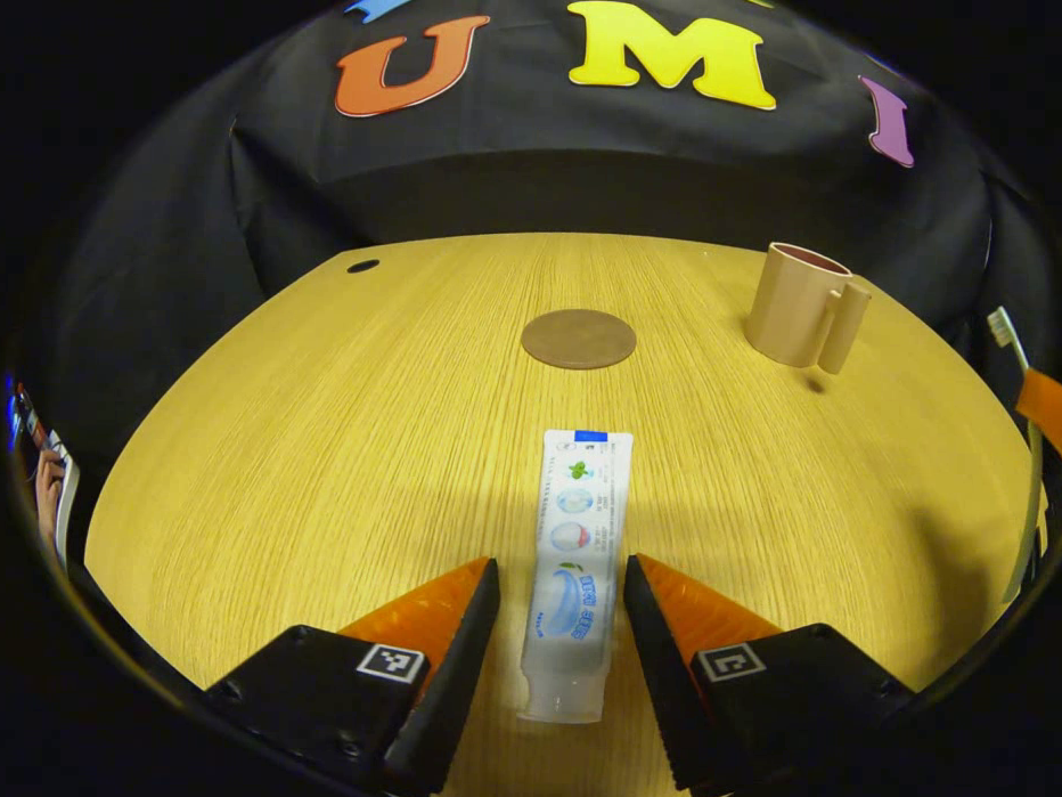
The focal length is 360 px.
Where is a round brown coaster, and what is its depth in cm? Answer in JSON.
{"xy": [579, 339], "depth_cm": 30.4}
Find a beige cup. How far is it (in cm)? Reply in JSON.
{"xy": [795, 320], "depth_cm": 25.2}
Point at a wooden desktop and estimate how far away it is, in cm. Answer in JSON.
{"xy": [319, 456], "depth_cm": 20.9}
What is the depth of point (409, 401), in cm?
24.9
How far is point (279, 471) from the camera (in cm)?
19.8
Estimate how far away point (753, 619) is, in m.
0.089
